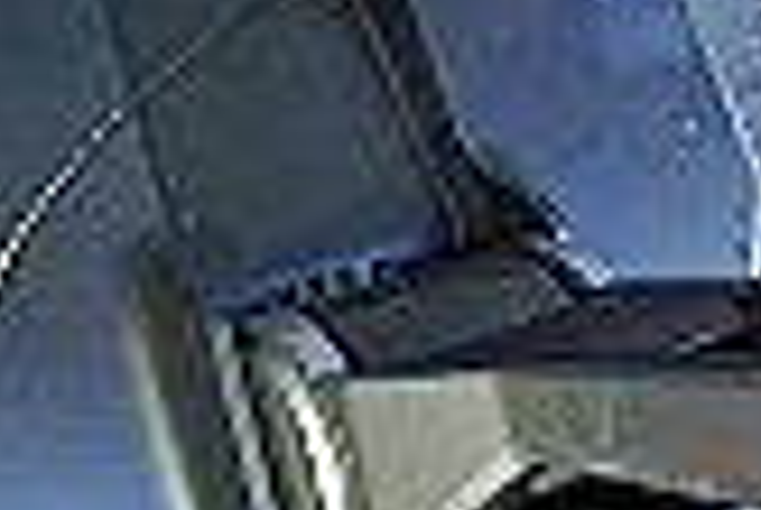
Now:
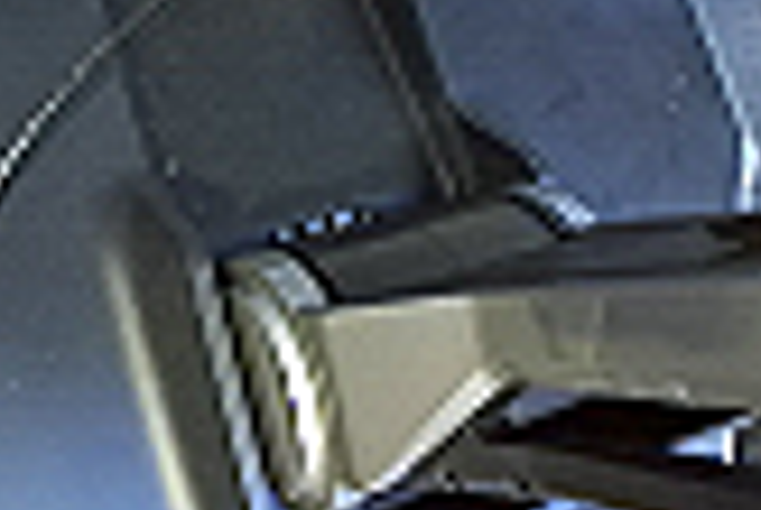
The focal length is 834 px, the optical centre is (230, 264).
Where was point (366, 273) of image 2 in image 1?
[385, 336]
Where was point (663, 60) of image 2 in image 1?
[673, 105]
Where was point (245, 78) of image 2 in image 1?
[261, 131]
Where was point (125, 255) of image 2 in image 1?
[143, 317]
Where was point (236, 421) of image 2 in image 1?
[255, 477]
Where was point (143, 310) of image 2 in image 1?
[162, 374]
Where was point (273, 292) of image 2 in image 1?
[292, 356]
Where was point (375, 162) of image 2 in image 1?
[392, 215]
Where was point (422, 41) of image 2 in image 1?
[436, 93]
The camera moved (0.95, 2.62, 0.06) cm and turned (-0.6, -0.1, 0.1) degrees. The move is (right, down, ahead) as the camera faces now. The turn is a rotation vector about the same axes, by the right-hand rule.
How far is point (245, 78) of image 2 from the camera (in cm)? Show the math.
Same point in image 1: (261, 131)
Lens distortion: small
With the camera's turn undone = (261, 131) rotated by (0.6, 0.1, -0.1) degrees = (262, 122)
Shift in y = 122 - 78 = 44 px
Pixels from centre = 122 - 264 = -142 px
Depth = (focal length · move down - pixels from centre · move ahead) / shift = (834 · 2.62 - (-142) · 0.06) / 44 = (2185.08 - (-8.52)) / 44 = 2193.6 / 44 = 49.9 cm
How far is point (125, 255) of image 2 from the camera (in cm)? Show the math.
Same point in image 1: (143, 317)
Lens distortion: small
With the camera's turn undone = (143, 317) rotated by (0.6, 0.1, -0.1) degrees = (145, 308)
Shift in y = 308 - 255 = 53 px
Pixels from centre = 308 - 264 = 44 px
Depth = (focal length · move down - pixels from centre · move ahead) / shift = (834 · 2.62 - 44 · 0.06) / 53 = (2185.08 - 2.64) / 53 = 2182.44 / 53 = 41.2 cm
